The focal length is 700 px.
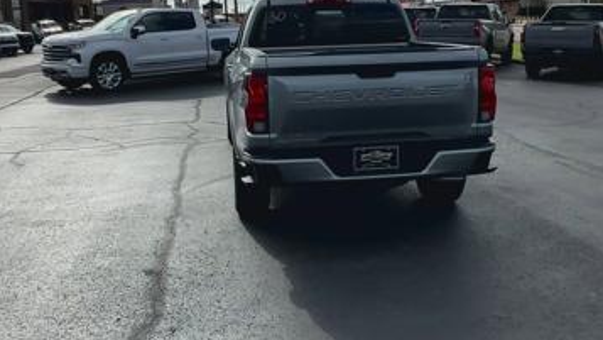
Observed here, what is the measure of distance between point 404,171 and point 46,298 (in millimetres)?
2608

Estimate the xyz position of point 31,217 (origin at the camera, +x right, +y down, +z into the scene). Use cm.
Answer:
(-248, 43, 649)

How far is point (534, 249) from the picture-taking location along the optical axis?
531 centimetres

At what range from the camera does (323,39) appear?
6.74m

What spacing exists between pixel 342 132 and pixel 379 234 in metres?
1.11

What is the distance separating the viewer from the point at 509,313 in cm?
423

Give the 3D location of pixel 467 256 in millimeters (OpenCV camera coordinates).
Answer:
(1222, 633, 5189)

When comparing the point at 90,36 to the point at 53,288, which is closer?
the point at 53,288

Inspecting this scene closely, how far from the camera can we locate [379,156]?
16.6 ft

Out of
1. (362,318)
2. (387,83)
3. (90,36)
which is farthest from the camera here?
(90,36)

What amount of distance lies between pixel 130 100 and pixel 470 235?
10618mm

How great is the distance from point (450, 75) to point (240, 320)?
232 cm

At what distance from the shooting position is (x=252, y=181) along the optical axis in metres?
5.23

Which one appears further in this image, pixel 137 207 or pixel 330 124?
pixel 137 207

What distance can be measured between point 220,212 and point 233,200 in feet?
1.23

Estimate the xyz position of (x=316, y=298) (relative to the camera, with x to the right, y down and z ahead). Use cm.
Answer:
(10, 82, 453)

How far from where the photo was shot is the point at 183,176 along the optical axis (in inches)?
307

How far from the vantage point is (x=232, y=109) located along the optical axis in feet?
21.1

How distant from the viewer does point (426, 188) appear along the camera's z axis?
657cm

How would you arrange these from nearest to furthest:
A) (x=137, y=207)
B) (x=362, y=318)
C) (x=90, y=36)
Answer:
1. (x=362, y=318)
2. (x=137, y=207)
3. (x=90, y=36)

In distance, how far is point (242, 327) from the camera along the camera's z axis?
4158mm

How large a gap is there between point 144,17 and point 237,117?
11846 millimetres

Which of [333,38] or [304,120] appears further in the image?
[333,38]
